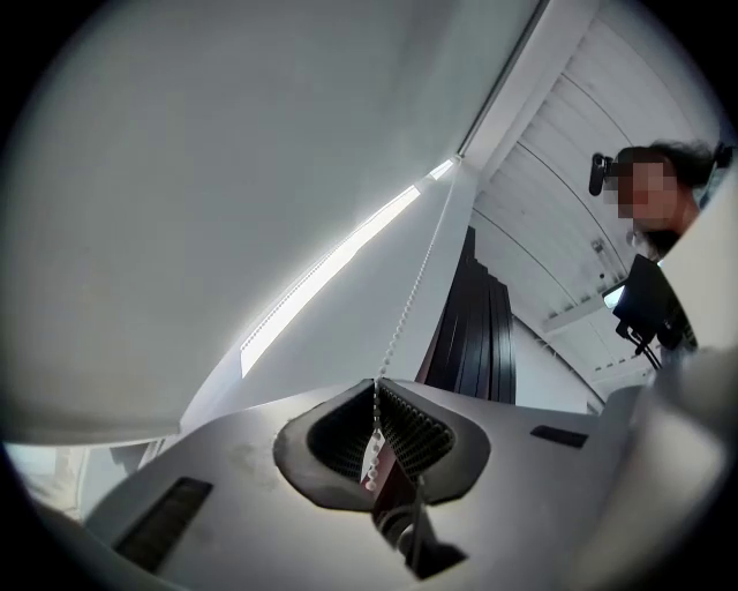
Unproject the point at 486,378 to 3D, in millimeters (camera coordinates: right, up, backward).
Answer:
(352, -260, -458)

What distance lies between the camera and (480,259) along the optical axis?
1.824 m

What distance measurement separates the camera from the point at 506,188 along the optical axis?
1194 millimetres

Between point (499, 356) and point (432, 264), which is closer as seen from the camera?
point (432, 264)

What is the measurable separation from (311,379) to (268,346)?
0.247 ft

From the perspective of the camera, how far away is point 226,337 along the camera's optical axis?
189 millimetres

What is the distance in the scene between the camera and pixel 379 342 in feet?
0.845

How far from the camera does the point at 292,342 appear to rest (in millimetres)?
226

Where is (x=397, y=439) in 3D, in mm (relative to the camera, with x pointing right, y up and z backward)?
(14, -83, -83)

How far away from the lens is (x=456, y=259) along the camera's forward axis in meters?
0.405

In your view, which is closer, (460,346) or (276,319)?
(276,319)

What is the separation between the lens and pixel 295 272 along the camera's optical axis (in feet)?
0.881

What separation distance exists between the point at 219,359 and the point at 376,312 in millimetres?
243

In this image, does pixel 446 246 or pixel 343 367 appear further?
pixel 446 246

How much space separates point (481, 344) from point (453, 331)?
0.234m

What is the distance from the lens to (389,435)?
0.091m

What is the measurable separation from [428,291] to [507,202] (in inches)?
67.61
